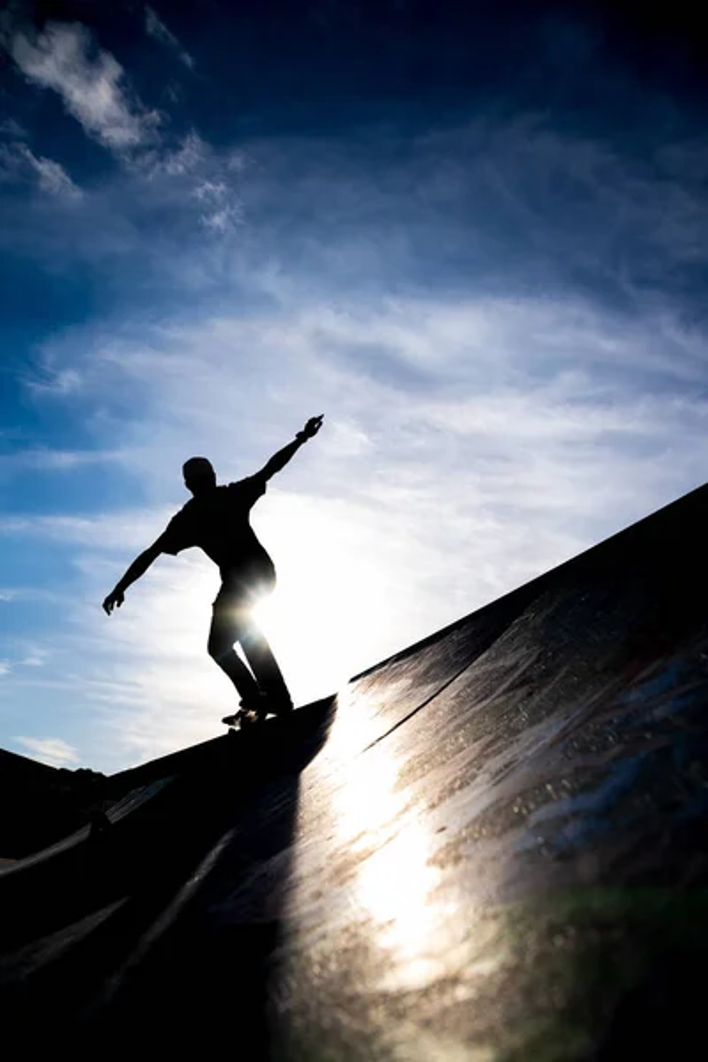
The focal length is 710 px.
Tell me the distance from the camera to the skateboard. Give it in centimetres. 436cm
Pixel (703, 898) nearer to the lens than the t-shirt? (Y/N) Y
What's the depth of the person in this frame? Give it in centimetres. 476cm
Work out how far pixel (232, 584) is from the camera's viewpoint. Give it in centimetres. 475cm
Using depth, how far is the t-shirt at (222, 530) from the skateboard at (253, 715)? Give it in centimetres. 123cm
